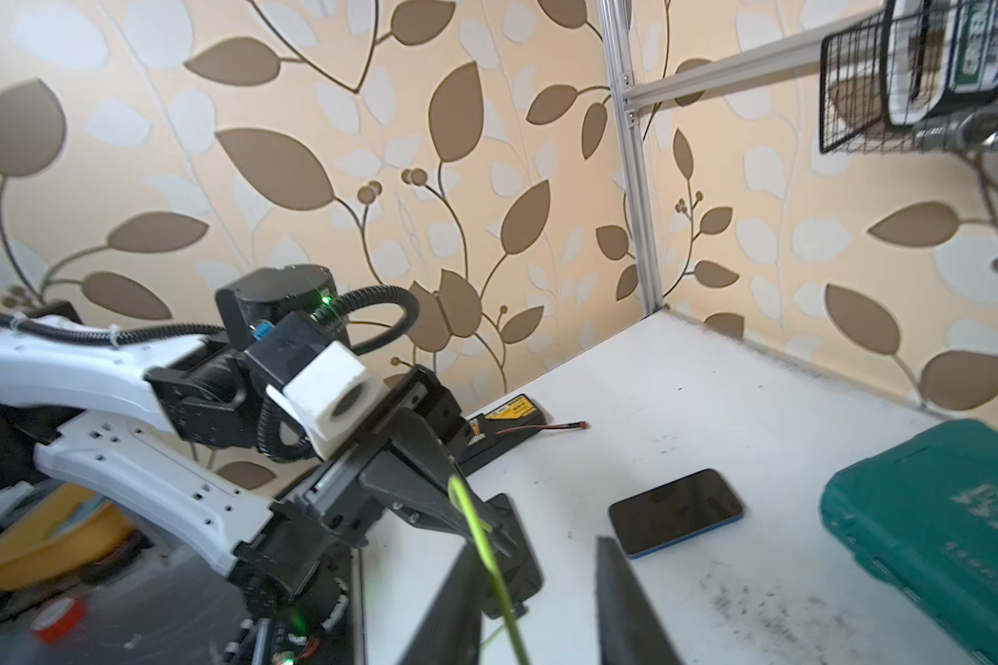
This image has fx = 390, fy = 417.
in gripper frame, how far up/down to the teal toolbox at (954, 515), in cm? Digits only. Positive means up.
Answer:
-18.4
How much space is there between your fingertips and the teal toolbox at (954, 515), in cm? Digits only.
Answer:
43.9
